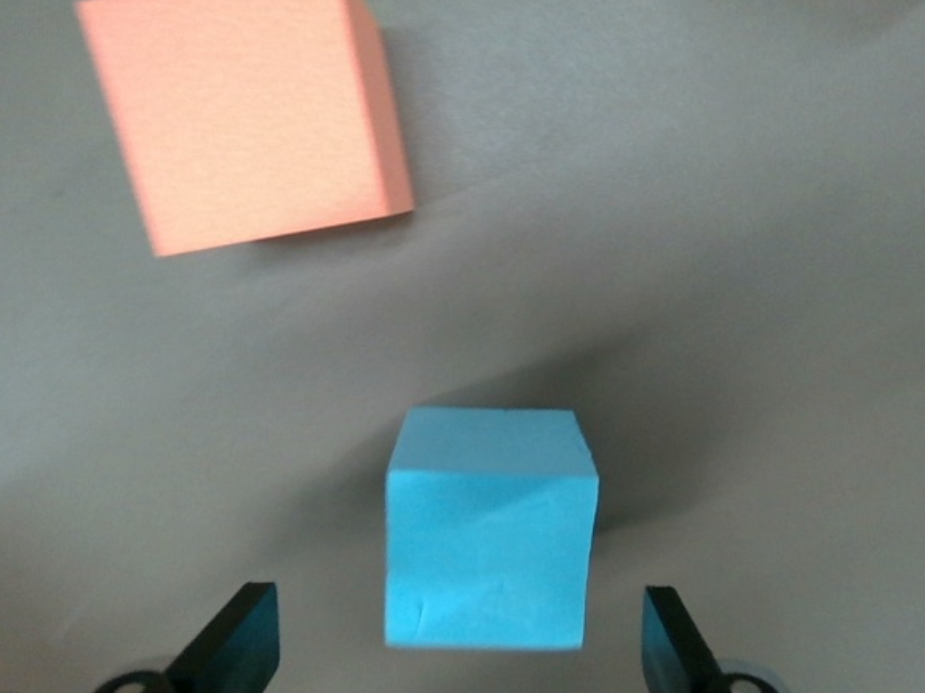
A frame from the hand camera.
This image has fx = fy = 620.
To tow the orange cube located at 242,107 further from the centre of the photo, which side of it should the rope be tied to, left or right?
Left.
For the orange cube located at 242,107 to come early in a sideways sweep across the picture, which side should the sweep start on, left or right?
Left.
